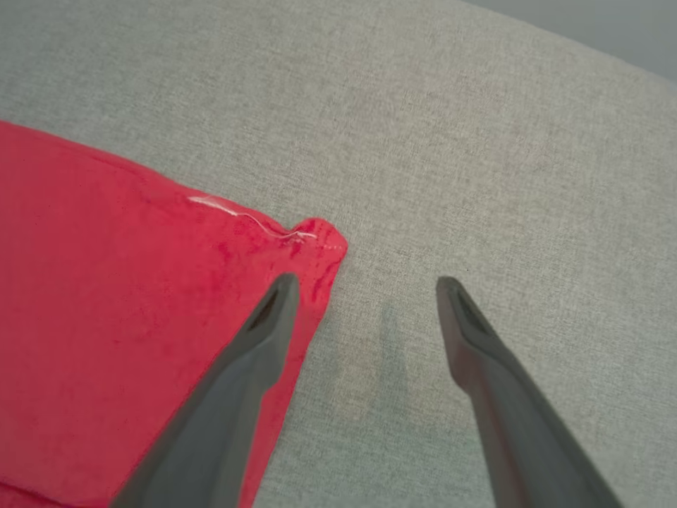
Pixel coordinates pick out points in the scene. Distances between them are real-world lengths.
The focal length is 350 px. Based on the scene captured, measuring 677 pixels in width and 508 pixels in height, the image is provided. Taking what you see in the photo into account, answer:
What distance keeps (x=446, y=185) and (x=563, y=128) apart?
0.306ft

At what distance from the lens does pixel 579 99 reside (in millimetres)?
223

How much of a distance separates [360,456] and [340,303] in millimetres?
77

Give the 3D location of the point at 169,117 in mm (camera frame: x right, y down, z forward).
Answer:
(-96, -77, 198)

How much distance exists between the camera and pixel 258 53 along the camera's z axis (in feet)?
0.695

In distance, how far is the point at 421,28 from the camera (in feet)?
0.755

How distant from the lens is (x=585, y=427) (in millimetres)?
181

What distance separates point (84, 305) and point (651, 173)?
344mm

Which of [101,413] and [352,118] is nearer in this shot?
[101,413]

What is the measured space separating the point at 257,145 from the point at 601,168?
0.215 metres

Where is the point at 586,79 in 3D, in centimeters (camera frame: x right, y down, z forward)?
(17.3, -12.2, 23.0)

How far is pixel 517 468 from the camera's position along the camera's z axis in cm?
5.5

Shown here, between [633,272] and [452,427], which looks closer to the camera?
[452,427]

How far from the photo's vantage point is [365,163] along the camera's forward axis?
0.200m

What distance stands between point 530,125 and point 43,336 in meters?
0.298

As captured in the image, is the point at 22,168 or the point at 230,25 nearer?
the point at 22,168

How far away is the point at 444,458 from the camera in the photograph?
0.174m

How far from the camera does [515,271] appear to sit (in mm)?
192

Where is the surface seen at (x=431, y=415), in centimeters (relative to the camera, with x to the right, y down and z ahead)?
(4.8, 8.4, 17.7)

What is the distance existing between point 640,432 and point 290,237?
22.4 cm

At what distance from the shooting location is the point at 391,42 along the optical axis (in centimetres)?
22.3
